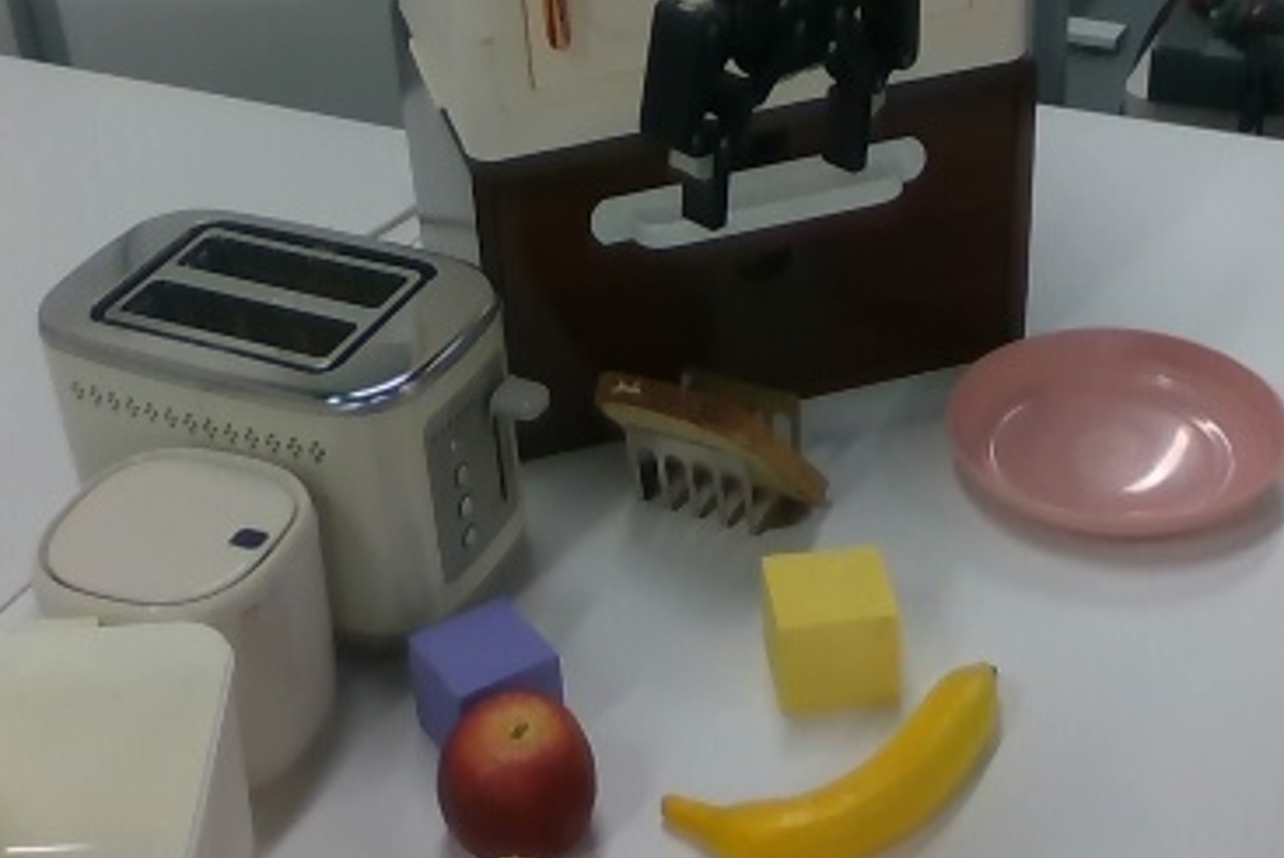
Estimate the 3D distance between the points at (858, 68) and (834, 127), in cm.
4.4
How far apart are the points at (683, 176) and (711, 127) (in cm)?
3.0
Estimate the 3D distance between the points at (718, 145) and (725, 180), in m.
0.02
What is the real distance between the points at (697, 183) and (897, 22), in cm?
12.5
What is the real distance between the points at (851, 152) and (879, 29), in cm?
5.7
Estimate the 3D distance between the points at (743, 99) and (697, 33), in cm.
4.4
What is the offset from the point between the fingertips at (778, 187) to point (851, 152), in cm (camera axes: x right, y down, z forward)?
3.5, -1.7, 1.8
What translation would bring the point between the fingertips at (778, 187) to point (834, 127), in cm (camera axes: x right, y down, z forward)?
2.8, -2.9, 2.2
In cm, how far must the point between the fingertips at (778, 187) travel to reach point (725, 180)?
5.2
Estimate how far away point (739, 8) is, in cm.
88.1
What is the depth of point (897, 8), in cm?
94.8
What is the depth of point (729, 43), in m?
0.90
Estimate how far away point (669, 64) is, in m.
0.88
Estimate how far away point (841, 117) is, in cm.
97.3
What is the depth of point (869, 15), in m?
0.96
